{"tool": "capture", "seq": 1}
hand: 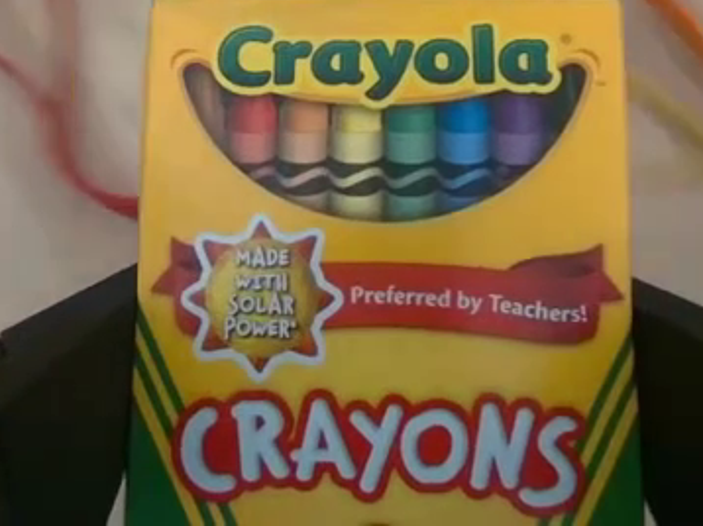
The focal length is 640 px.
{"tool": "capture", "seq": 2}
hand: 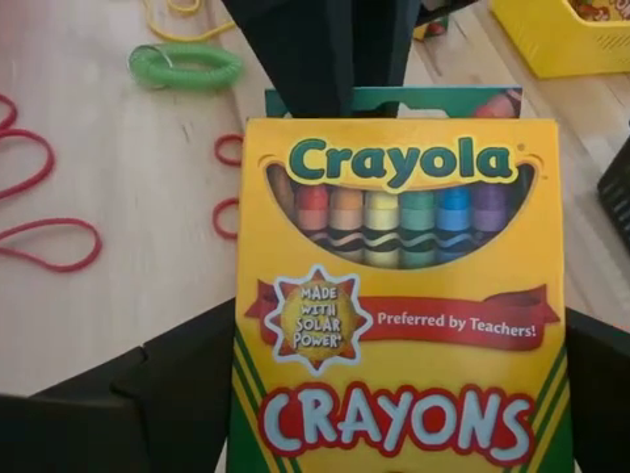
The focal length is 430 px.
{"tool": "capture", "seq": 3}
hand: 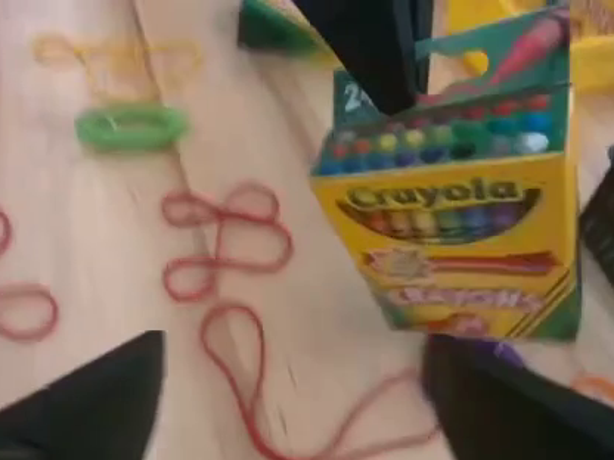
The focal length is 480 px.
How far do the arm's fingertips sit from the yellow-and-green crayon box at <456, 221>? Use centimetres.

The fingertips are 7.2 cm from the yellow-and-green crayon box at <456, 221>.

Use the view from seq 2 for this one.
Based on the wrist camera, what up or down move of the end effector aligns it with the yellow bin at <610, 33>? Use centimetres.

That's 8.7 cm up, gripper frame.

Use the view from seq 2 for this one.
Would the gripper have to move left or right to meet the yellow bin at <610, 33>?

Right, no doubt.

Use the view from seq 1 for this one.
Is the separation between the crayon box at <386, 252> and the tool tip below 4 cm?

Yep.

